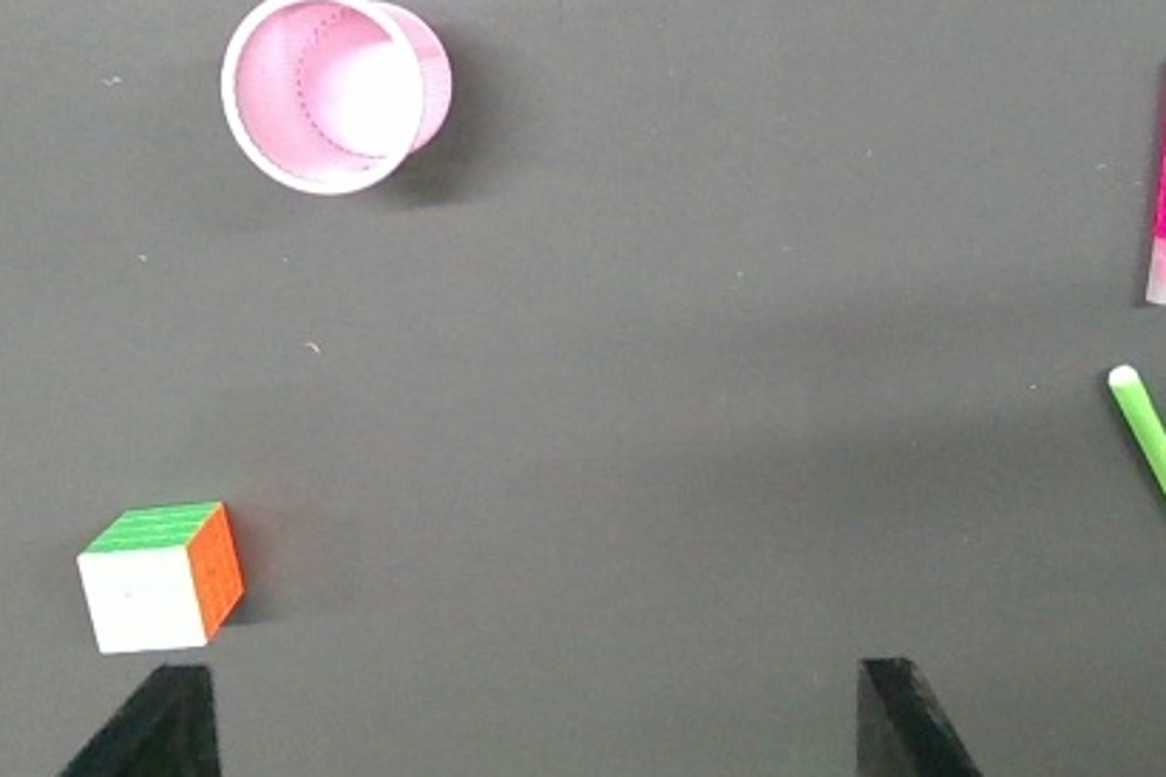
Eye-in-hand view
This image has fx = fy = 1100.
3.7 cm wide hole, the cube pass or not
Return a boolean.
false
